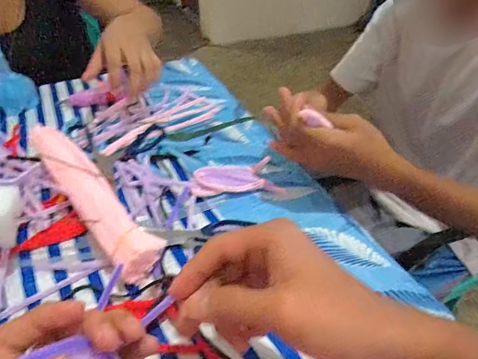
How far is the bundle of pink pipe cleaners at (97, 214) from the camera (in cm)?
45.6
